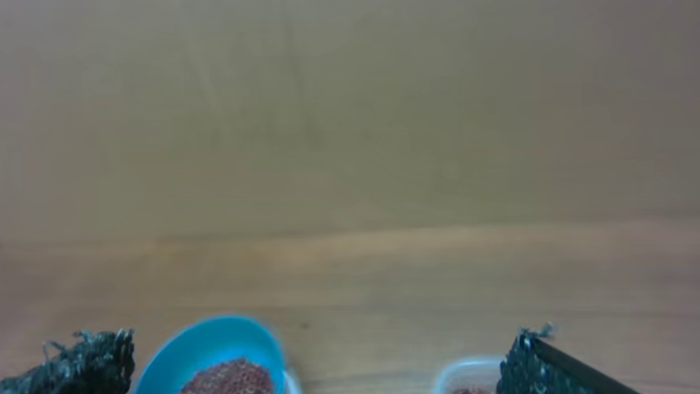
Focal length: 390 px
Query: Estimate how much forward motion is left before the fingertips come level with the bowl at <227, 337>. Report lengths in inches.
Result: About 11.1 in.
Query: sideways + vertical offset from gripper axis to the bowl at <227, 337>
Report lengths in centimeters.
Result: Left 11.7 cm / down 25.6 cm.
